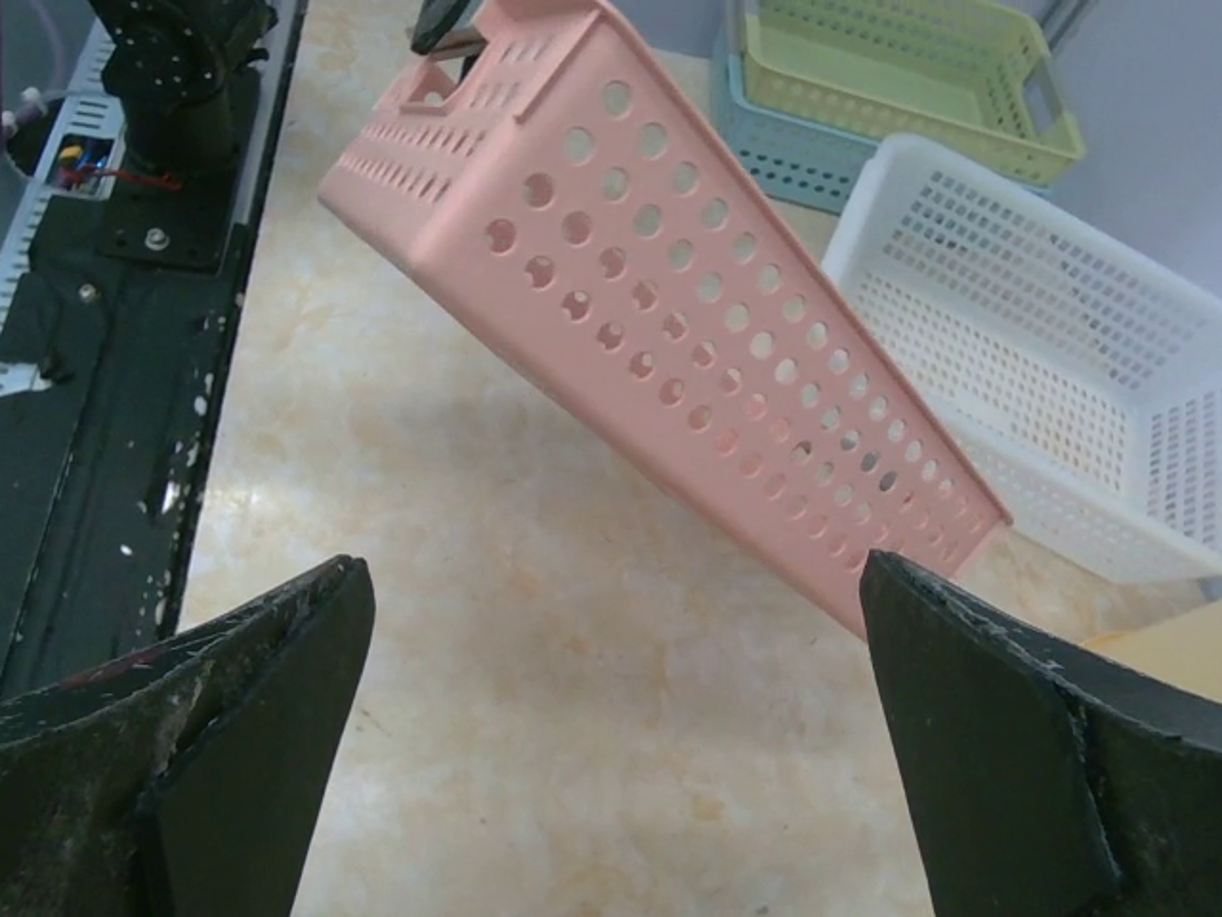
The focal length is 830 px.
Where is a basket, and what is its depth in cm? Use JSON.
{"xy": [543, 186], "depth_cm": 21.4}
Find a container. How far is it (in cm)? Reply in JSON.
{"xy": [930, 67], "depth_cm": 78.7}
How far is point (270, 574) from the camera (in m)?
0.443
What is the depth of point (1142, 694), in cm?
8.6
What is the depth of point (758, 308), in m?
0.251
